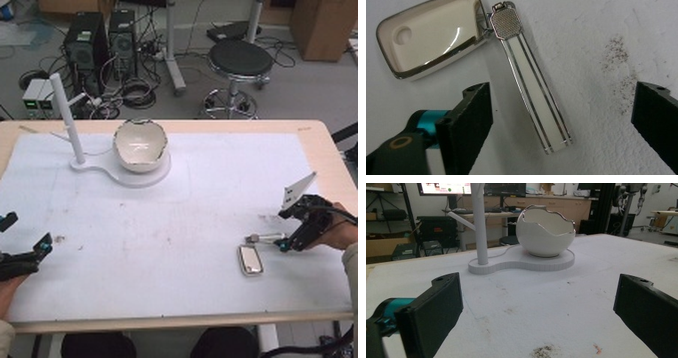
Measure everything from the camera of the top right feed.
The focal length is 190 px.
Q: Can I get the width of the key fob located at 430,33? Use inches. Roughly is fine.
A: Looks like 2 inches.
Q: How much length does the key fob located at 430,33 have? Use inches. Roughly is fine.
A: I'd guess 3 inches.
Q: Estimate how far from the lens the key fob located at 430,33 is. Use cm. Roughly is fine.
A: Roughly 13 centimetres.
